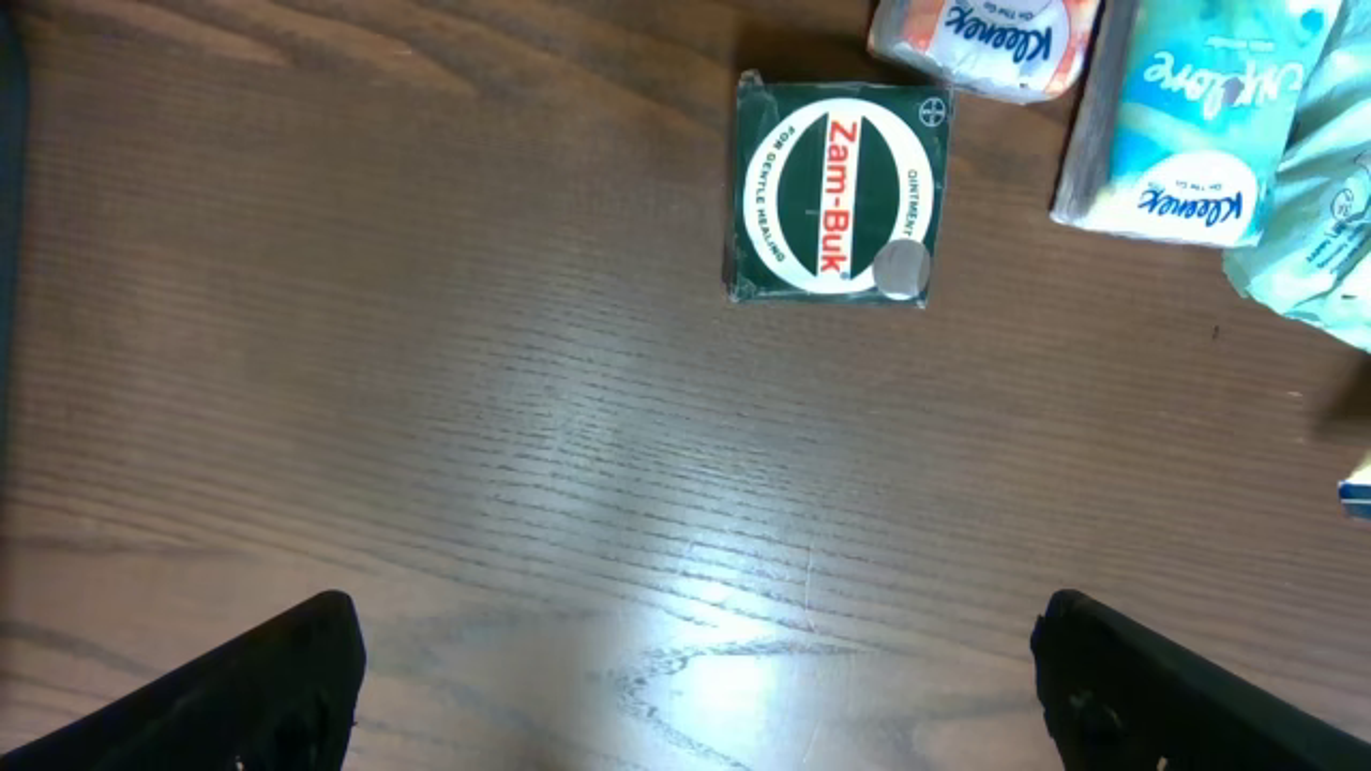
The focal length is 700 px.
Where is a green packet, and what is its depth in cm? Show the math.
Position in the image: (840, 172)
Edge pixels: (833, 300), (846, 84)
Size in the image = sqrt((846 - 833)**2 + (300 - 84)**2) = 216 px
Physical size ~ 6.0 cm
Distance = focal length * physical size / size in the image = 700 * 6.0 / 216 = 19.4 cm
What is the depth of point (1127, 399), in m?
0.24
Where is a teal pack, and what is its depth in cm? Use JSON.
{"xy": [1301, 275], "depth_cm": 20.1}
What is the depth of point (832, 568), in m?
0.26
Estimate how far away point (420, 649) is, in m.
0.28
